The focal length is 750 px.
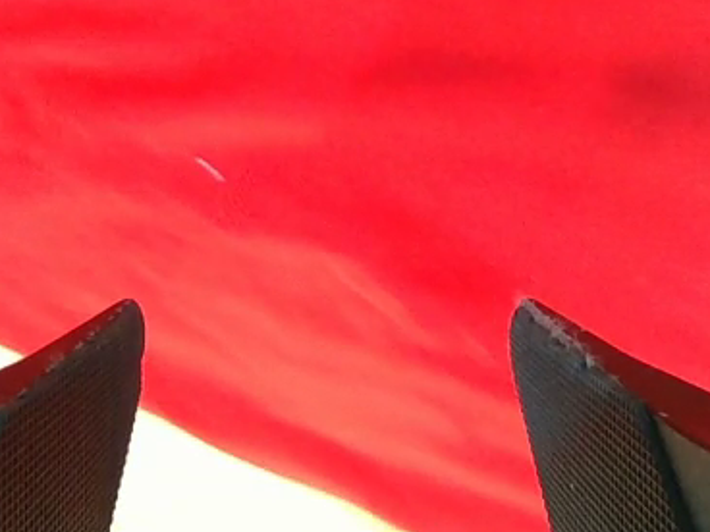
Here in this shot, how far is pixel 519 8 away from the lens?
169 mm

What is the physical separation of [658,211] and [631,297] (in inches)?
1.18

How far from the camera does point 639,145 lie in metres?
0.18

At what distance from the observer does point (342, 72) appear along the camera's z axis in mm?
187

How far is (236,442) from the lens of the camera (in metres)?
0.30

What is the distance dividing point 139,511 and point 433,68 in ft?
0.85

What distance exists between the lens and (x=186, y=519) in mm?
343

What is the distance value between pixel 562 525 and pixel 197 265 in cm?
15.4

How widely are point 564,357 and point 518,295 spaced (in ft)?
0.34

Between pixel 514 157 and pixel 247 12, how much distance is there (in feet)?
0.25

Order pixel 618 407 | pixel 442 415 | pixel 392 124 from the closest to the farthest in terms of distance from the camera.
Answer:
pixel 618 407, pixel 392 124, pixel 442 415

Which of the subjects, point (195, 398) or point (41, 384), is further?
point (195, 398)

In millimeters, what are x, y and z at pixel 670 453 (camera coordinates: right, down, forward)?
(34, 20, 83)

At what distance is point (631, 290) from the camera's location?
0.697ft

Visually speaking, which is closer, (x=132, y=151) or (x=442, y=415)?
(x=132, y=151)

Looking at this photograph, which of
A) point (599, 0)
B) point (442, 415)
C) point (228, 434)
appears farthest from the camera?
point (228, 434)

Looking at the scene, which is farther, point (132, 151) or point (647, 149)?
point (132, 151)

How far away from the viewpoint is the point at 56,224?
247 millimetres

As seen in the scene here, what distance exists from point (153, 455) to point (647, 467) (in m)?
0.26

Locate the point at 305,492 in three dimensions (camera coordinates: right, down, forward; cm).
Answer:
(-2.0, 9.2, 31.0)

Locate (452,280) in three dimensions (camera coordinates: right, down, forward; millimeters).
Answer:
(29, 4, 225)

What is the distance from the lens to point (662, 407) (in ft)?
0.30

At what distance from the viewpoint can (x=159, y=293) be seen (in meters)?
0.26
